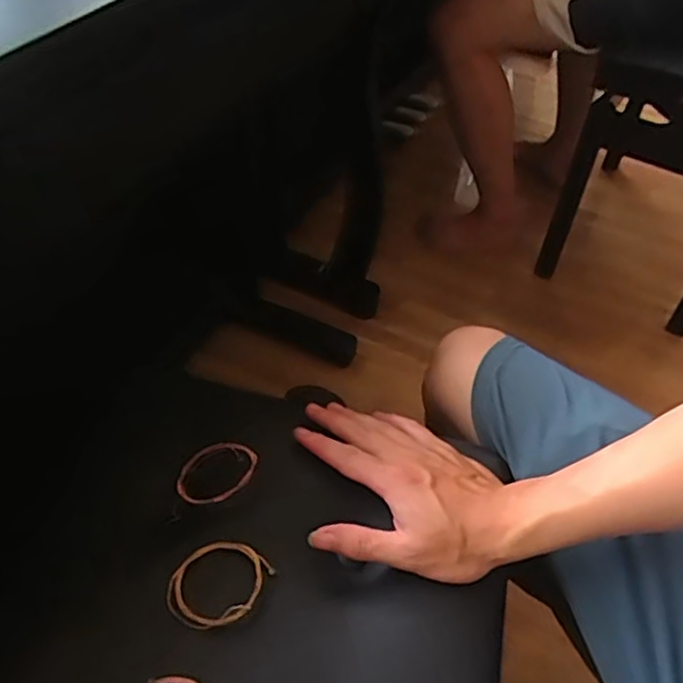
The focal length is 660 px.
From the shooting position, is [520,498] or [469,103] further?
[469,103]

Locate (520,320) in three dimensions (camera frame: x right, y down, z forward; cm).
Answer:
(40.0, -4.6, 147.4)

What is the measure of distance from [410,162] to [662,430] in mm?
1458

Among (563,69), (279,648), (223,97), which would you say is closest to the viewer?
(279,648)

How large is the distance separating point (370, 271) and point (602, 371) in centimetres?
52.6

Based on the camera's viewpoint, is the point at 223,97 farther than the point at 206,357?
No

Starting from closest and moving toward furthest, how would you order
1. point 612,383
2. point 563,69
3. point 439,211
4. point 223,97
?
point 223,97, point 612,383, point 439,211, point 563,69

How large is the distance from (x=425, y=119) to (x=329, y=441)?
5.516 ft

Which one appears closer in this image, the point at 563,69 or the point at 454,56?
the point at 454,56

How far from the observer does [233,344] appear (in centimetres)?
123.7

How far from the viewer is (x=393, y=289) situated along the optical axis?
1.44m

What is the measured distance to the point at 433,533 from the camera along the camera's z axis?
1.397 feet

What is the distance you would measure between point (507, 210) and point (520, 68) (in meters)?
1.17

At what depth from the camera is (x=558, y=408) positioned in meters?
0.53

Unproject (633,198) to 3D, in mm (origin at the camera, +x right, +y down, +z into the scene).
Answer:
(819, -401, 1855)

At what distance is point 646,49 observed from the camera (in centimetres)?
110.2

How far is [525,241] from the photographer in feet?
5.41

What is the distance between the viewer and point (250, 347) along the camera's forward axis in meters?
1.24

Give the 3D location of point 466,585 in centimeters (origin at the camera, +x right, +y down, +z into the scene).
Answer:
(8.2, 15.9, 43.1)

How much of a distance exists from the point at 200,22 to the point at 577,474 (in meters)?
0.45

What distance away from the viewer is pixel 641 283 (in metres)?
1.56

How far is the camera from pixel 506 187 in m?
1.58

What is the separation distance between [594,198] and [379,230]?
0.77 m
